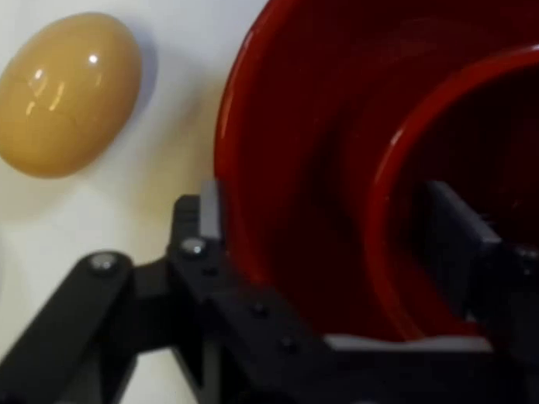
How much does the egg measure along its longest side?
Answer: around 0.061m
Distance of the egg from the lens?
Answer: around 0.185m
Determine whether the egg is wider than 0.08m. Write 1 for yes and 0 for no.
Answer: 0
